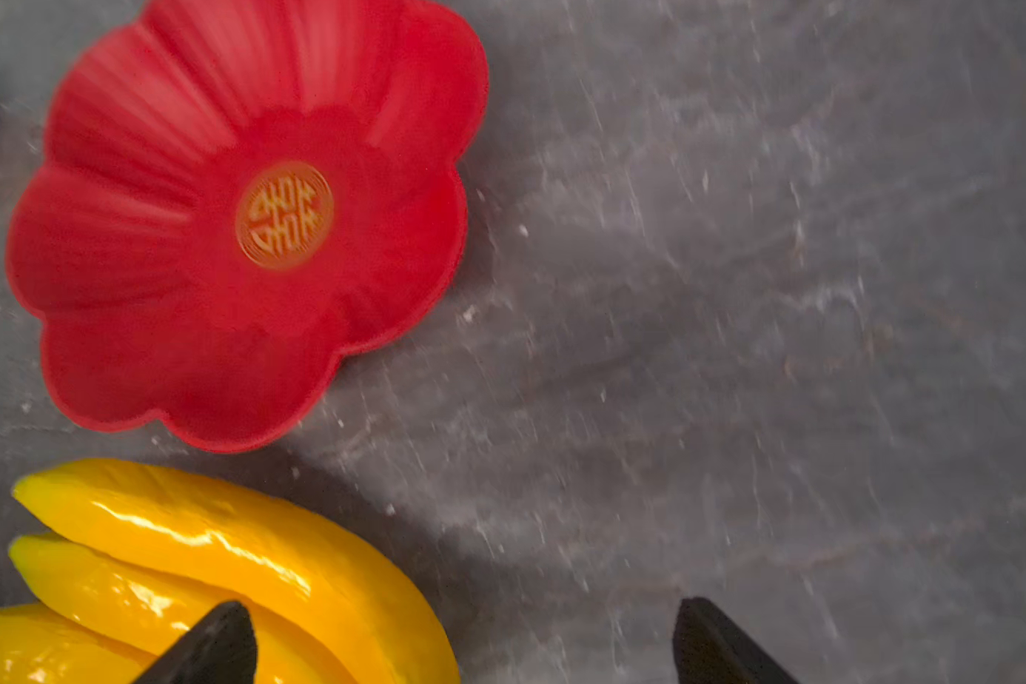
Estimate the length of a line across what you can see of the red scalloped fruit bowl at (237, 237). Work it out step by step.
Physical size ≈ 24.6 cm
Edges: (44, 377), (445, 8)
Size in pixels = √((445 - 44)² + (377 - 8)²) = 545 px
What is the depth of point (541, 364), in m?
0.231
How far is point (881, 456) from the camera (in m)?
0.192
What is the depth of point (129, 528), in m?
0.192
